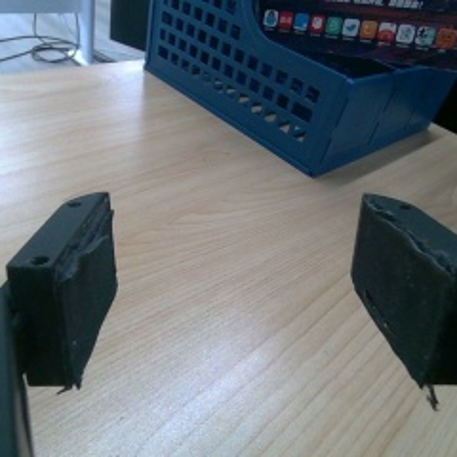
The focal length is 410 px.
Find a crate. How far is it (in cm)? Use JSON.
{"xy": [322, 117], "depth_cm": 34.0}
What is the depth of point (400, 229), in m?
0.09
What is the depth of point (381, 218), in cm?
9.6
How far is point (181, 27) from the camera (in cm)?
43.0
